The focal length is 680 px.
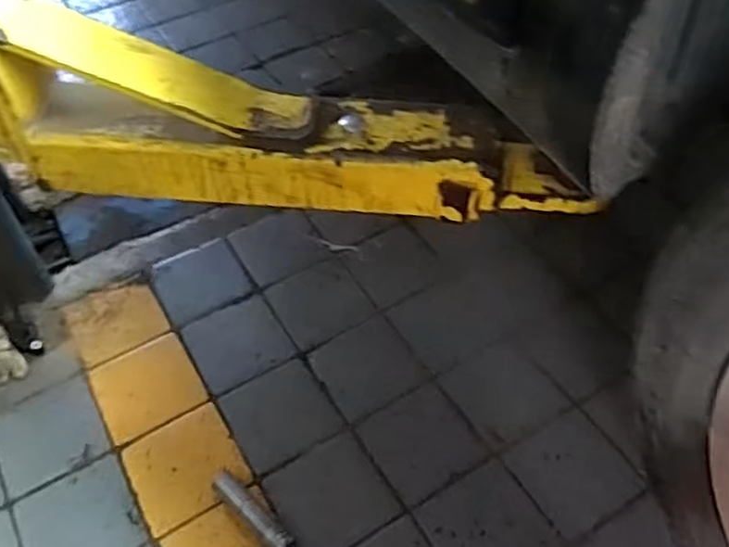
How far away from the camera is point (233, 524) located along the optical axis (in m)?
0.958

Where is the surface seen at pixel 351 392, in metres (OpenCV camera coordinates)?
(-0.020, 0.189, 1.083)

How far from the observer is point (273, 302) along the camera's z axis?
121.2cm

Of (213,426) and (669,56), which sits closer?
(669,56)

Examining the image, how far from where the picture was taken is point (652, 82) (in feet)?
1.591

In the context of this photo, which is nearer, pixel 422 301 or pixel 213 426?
pixel 213 426

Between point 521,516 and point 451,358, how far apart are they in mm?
273

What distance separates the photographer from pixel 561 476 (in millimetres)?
971

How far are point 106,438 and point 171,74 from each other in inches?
24.11

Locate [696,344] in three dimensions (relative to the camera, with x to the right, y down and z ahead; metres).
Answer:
(0.234, 0.050, 0.476)

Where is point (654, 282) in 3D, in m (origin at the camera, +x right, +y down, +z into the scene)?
(0.212, 0.006, 0.495)

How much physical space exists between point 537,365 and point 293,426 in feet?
1.283

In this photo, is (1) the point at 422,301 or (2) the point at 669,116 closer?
(2) the point at 669,116

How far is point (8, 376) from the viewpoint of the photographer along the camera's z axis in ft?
3.647

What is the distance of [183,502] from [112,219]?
631mm

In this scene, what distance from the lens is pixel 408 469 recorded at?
0.999 m

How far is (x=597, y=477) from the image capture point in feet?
3.133

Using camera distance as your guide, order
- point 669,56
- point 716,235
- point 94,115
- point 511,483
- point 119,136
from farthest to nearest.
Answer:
point 511,483, point 94,115, point 119,136, point 669,56, point 716,235

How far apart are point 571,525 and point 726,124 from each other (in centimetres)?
58.2

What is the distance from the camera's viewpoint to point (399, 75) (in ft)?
5.329

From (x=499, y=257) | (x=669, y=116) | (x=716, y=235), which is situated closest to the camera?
(x=716, y=235)

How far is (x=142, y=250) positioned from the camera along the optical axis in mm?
1288

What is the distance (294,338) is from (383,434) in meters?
0.235
